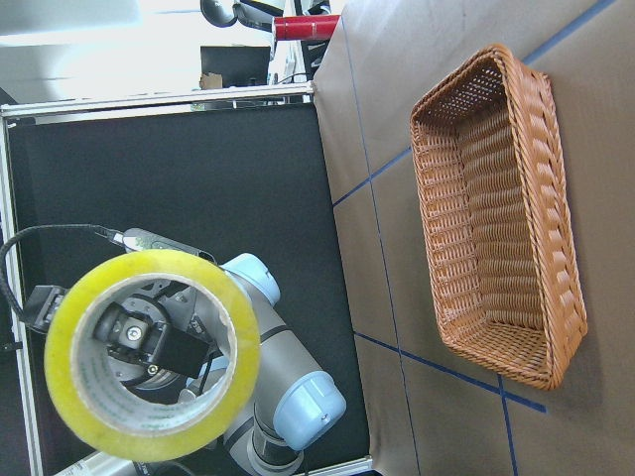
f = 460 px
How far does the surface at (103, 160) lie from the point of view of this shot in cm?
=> Estimated at 137.2 centimeters.
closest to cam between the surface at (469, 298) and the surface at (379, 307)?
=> It looks like the surface at (469, 298) is nearer.
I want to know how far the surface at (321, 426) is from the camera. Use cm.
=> Roughly 41.5 centimeters from the viewpoint.
